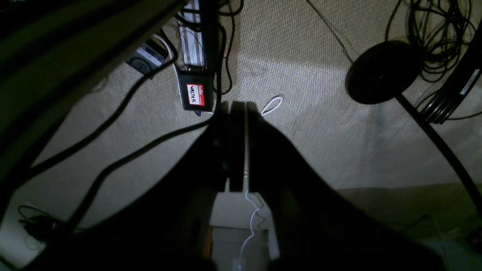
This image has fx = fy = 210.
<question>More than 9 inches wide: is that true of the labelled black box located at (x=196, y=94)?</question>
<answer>nope</answer>
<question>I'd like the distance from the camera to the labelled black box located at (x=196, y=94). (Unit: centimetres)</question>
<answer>The labelled black box located at (x=196, y=94) sits about 64.1 centimetres away.</answer>
